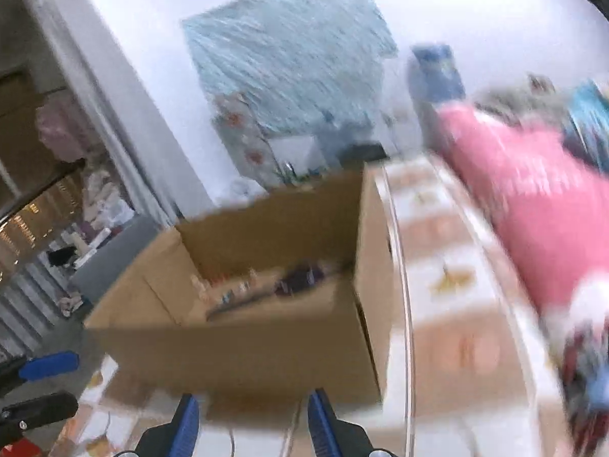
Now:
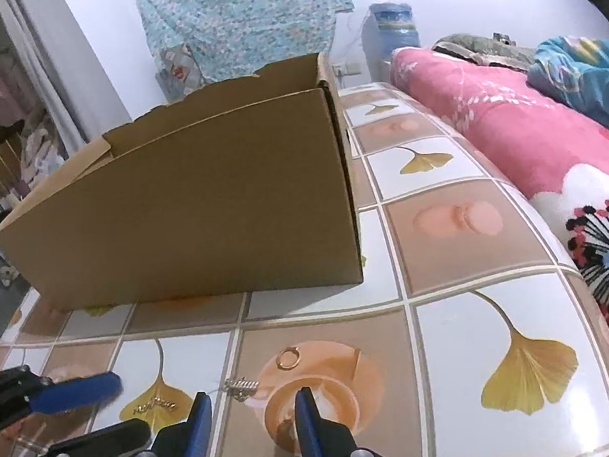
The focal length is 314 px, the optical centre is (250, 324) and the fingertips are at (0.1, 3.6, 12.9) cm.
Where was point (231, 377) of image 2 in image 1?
out of view
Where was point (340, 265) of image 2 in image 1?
[364, 390]
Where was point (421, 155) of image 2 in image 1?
[449, 272]
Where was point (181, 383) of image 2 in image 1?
out of view
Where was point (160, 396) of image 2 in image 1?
out of view
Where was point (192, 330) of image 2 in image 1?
[257, 428]
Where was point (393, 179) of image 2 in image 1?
[422, 296]
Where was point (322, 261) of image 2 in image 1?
[350, 385]
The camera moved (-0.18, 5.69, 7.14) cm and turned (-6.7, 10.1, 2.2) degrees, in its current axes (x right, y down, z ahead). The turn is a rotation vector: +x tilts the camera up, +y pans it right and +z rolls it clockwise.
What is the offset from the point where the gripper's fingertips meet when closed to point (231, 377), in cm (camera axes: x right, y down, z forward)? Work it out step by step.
Same point in image 1: out of view, so can't triangulate
Estimated depth ≈ 16.7 cm
Right of the camera = (x − centre x) × depth / focal length = (231 − 250) × 16.7 / 314 = -1.0 cm
Down from the camera = (y − centre y) × depth / focal length = (377 − 324) × 16.7 / 314 = 2.8 cm
Offset = (right, down, depth) − fingertips = (-1.0, 2.8, 16.7) − (0.1, 3.6, 12.9) = (-1.1, -0.8, 3.8) cm
If I closed now, would that point be between the fingertips? no
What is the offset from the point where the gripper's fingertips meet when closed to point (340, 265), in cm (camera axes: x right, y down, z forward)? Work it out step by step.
Same point in image 1: (364, 390)
Lens distortion: too large to triangulate
Estimated depth ≈ 16.6 cm
Right of the camera ≈ 5.0 cm
Down from the camera ≈ -3.2 cm
Offset = (right, down, depth) − fingertips = (5.0, -3.2, 16.6) − (0.1, 3.6, 12.9) = (4.9, -6.8, 3.7) cm
If I closed now, would that point be between the fingertips? no
